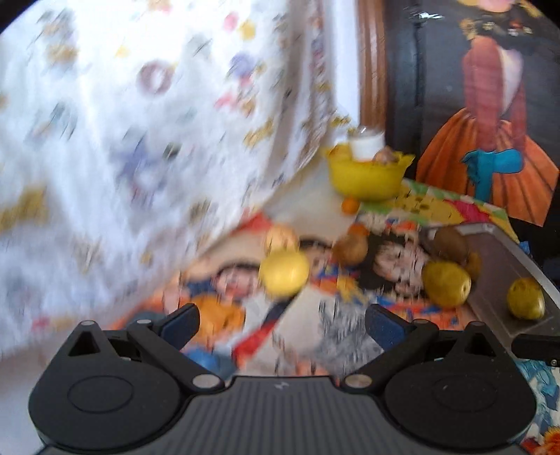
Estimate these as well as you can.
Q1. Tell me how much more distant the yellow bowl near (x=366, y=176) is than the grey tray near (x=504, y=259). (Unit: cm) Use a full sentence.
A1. With the grey tray near (x=504, y=259) set to zero depth, the yellow bowl near (x=366, y=176) sits at 16.8 cm.

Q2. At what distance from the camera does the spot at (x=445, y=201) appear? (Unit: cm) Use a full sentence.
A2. Measured from the camera, the spot at (x=445, y=201) is 55.1 cm away.

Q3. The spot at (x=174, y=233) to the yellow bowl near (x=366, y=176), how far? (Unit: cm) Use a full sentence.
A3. The direct distance between the spot at (x=174, y=233) and the yellow bowl near (x=366, y=176) works out to 39.2 cm.

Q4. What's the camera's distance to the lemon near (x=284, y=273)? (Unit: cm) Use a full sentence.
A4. The lemon near (x=284, y=273) appears at a camera distance of 28.5 cm.

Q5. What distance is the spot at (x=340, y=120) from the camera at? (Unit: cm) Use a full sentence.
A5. Seen from the camera, the spot at (x=340, y=120) lies at a depth of 53.7 cm.

